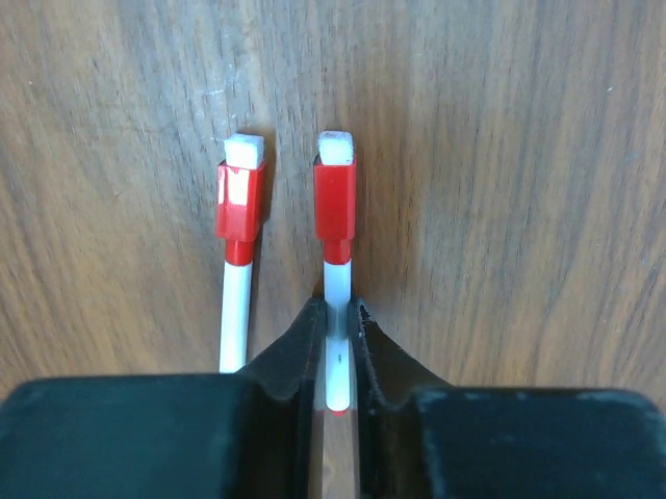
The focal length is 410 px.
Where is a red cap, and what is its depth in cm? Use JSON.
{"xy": [239, 184], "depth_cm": 11.8}
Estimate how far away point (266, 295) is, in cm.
15.0
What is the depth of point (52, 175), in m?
0.130
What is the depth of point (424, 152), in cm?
12.5
